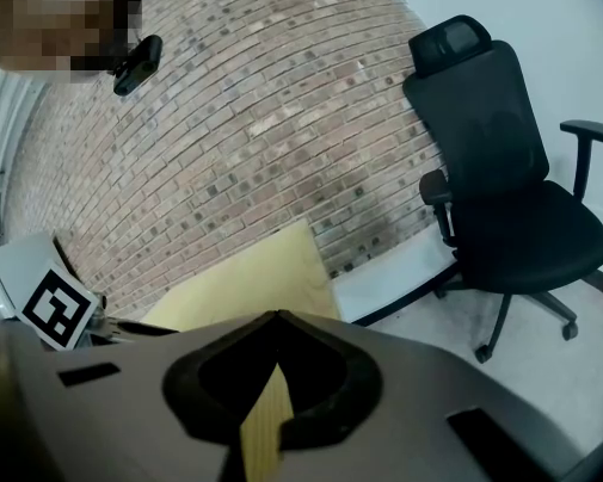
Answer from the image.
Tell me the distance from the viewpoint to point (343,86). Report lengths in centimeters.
around 56.2 centimeters
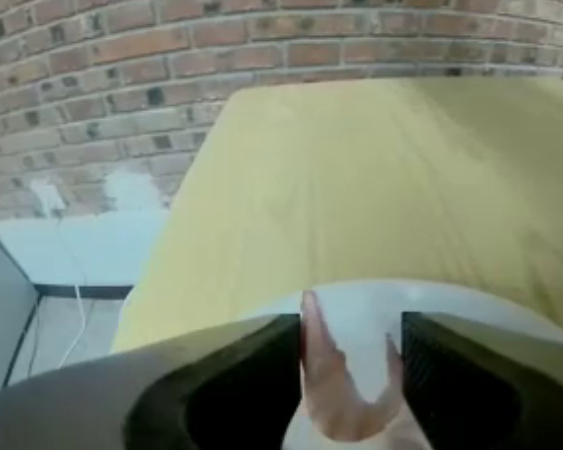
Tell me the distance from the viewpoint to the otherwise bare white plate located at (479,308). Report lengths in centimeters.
around 12.6 centimeters
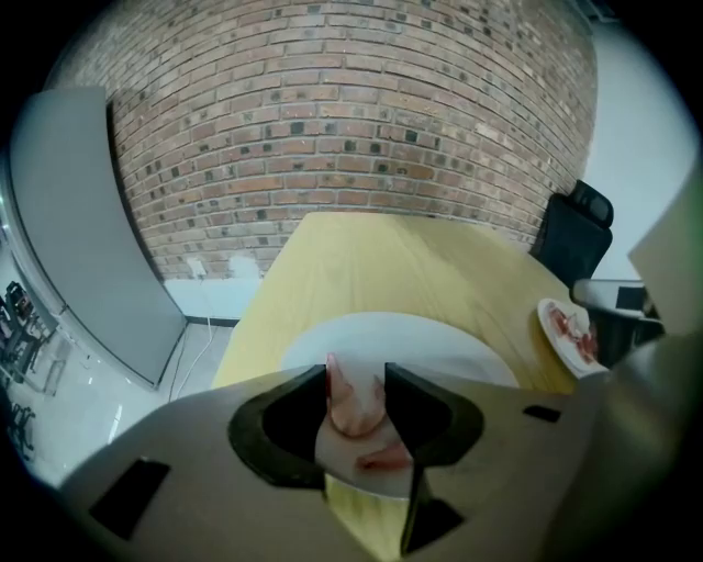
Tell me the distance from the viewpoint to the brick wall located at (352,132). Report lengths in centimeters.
around 43.0 centimeters
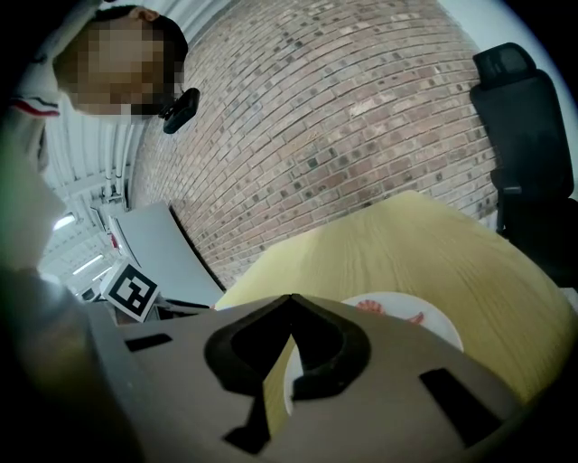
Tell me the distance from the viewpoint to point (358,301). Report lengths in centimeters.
around 13.9 centimeters
